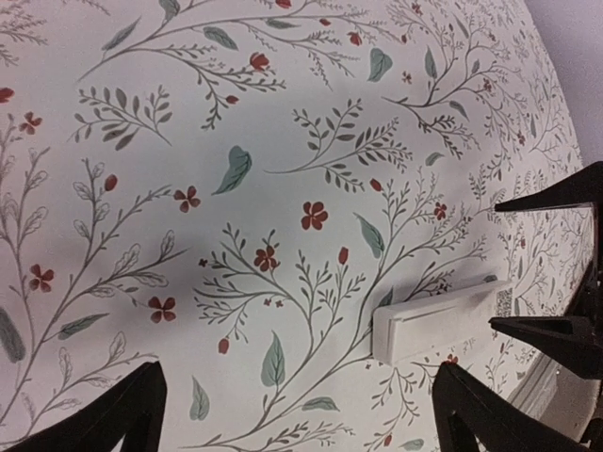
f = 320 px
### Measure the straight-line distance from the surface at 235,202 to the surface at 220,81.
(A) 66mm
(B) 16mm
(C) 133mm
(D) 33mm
A

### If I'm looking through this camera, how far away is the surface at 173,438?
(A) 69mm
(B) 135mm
B

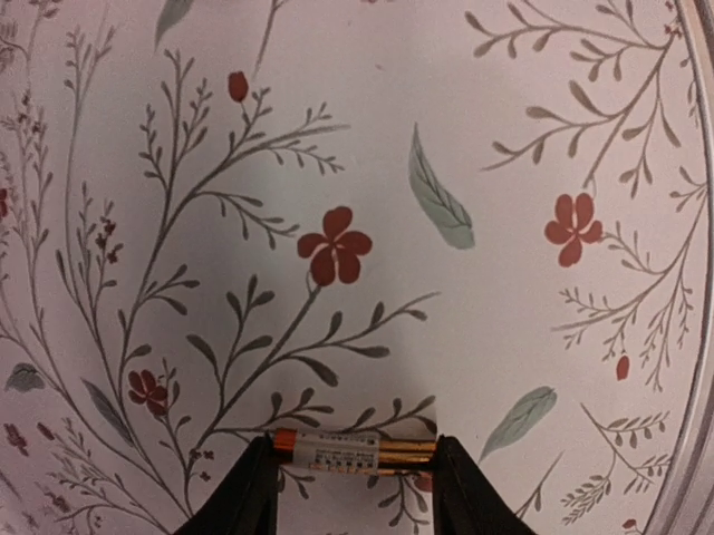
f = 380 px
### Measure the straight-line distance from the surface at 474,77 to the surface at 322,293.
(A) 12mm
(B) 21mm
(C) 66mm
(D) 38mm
C

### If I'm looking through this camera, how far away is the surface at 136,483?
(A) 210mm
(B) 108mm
B

